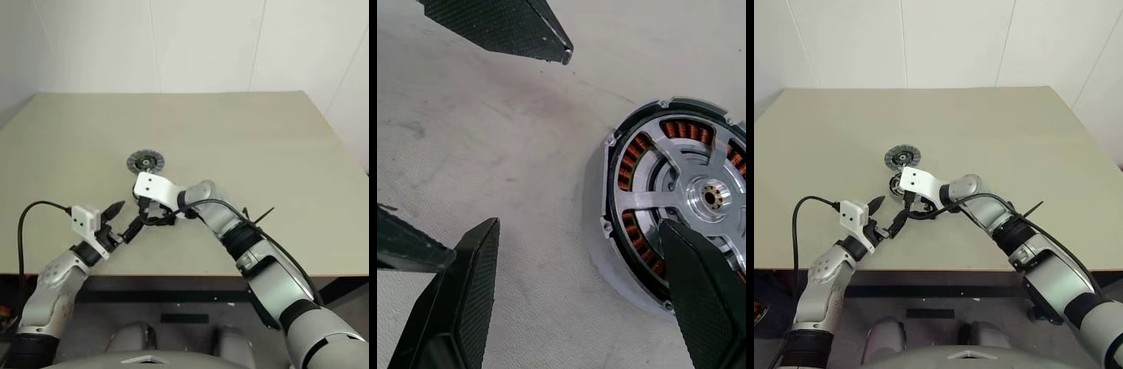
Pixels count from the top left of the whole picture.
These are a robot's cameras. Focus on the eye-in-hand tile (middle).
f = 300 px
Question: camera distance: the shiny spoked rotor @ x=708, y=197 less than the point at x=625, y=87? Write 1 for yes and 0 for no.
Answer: 1

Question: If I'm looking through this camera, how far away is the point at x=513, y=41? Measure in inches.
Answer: 3.5in

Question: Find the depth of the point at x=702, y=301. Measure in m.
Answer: 0.074m

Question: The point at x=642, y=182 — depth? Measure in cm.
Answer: 11.2cm

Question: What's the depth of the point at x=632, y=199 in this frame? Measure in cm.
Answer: 10.6cm

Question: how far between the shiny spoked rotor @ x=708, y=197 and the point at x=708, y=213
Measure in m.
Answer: 0.008m

